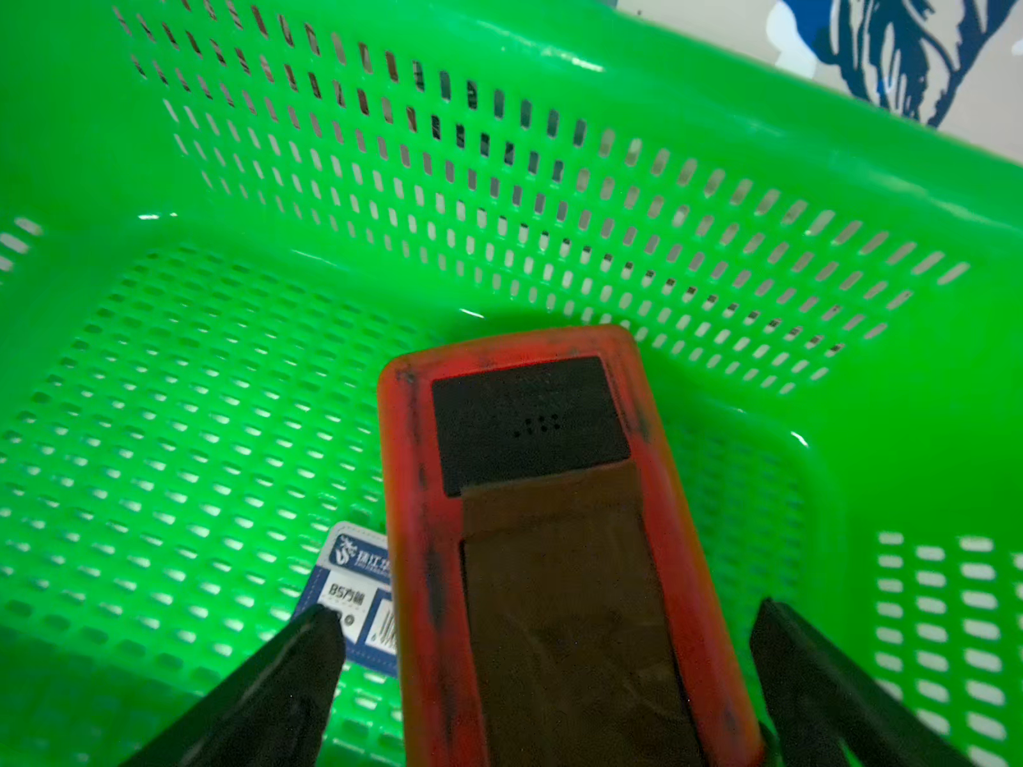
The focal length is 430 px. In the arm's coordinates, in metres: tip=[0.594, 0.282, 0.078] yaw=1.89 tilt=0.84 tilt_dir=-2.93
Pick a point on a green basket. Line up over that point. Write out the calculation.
Green basket: pixel (240, 201)
Spot straight below the gripper: (525, 603)
Gap right in the image ≈ -0.113 m
Gap up in the image ≈ 0.130 m
Image right, in the arm's axes = (cos(yaw), sin(yaw)) = (cos(1.89), sin(1.89)) = (-0.314, 0.949)
Image up, in the arm's axes = (-sin(yaw), cos(yaw)) = (-0.949, -0.314)
Move = gap right × image right + gap up × image up = -0.113 × (-0.314, 0.949) + 0.130 × (-0.949, -0.314) = (-0.088, -0.148) m
Target = tip + move = (0.594, 0.282) + (-0.088, -0.148) = (0.506, 0.134) m
Length of the move = √((-0.088)² + (-0.148)²) = 0.172 m
Lined up before the move (within 0.02 m)? 0.172 ≥ 0.02, so no
